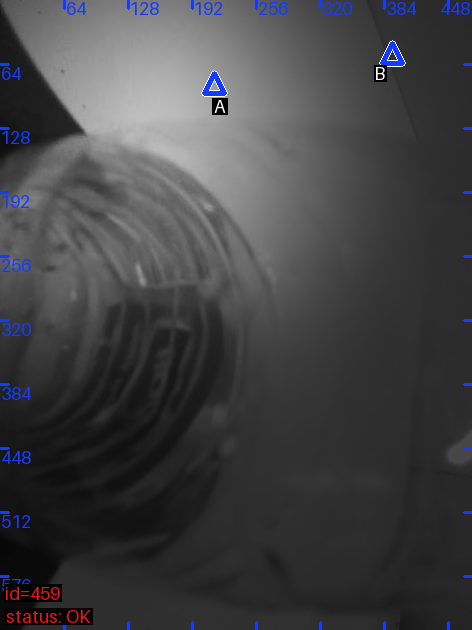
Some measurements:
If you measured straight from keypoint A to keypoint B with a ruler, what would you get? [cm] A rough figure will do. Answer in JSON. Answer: {"value_cm": 33}
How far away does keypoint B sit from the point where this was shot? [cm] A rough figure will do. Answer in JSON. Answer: {"value_cm": 48}
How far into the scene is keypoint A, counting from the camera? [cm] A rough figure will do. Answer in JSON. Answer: {"value_cm": 23}
